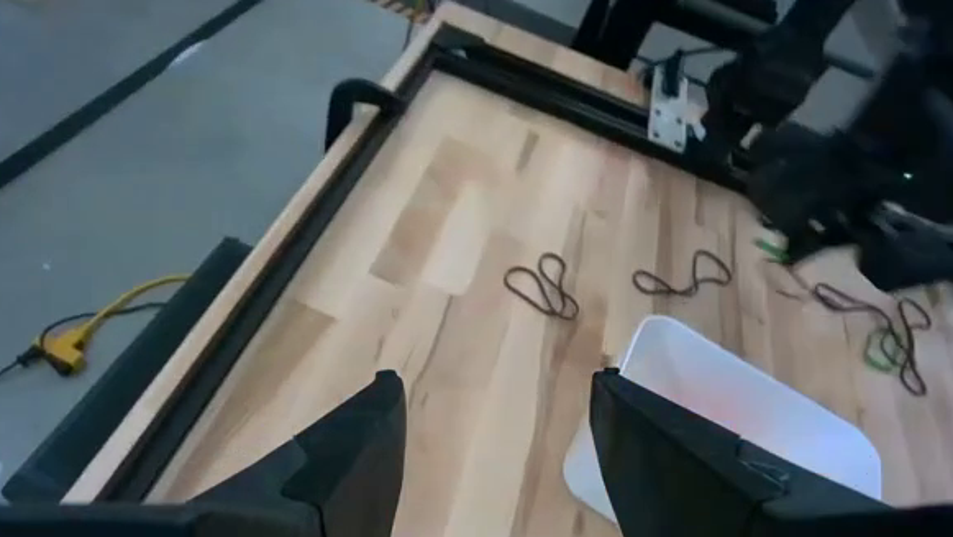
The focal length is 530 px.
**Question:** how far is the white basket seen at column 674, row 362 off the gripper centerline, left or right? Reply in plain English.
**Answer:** The arm's lateral step to align the jaws with the white basket is 168mm right.

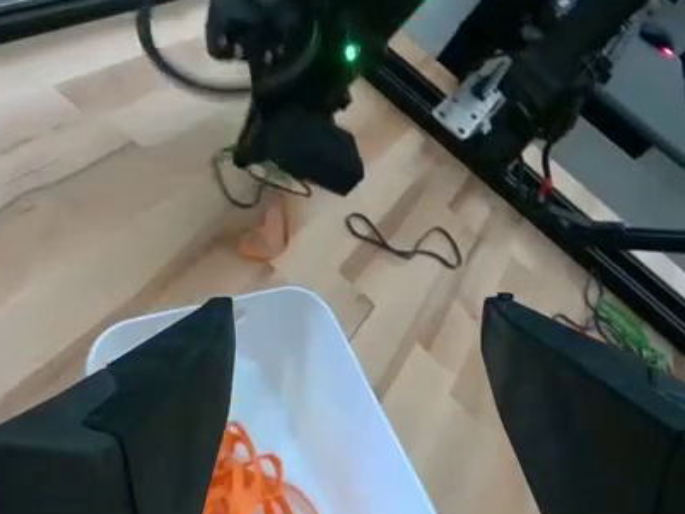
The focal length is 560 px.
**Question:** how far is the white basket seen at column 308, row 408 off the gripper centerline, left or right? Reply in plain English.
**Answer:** The arm's lateral step to align the jaws with the white basket is 12mm left.

